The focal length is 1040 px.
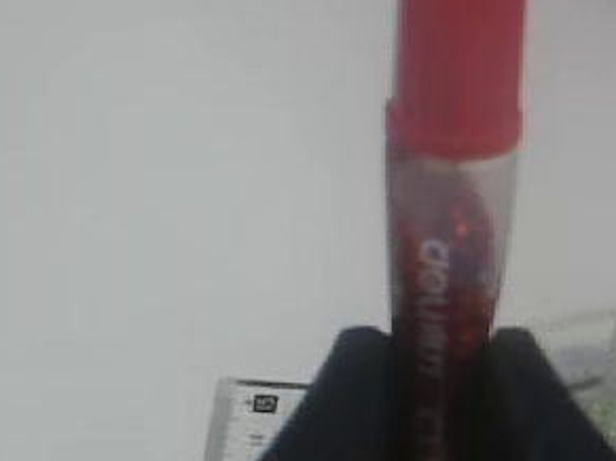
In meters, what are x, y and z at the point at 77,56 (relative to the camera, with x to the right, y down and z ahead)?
(-0.132, -0.101, 0.611)

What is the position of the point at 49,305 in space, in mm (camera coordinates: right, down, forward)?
(-106, 30, 451)

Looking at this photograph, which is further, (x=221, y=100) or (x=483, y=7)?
(x=221, y=100)

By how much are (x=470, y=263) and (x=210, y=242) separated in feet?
1.294

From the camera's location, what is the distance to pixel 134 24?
0.649 m

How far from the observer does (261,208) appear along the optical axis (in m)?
0.520

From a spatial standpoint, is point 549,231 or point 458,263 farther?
point 549,231

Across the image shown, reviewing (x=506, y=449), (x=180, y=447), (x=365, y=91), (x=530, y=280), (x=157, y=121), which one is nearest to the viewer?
(x=506, y=449)

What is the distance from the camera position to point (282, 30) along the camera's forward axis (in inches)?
26.35

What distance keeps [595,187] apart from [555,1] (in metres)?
0.249

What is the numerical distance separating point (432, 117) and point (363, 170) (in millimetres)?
459

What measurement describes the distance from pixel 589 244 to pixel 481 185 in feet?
1.469

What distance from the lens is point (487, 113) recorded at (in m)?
0.100

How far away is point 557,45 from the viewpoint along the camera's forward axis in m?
0.710

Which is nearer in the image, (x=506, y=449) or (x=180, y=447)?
(x=506, y=449)

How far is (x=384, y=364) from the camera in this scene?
0.109 meters

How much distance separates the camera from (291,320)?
0.461m

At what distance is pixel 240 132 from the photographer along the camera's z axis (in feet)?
1.874

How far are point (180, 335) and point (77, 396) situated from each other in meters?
0.050

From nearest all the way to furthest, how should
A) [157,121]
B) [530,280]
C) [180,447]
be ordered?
[180,447], [530,280], [157,121]

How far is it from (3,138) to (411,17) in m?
0.470

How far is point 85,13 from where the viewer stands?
65.1 centimetres

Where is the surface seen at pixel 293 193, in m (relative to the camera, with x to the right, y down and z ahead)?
(-0.007, -0.019, 0.533)
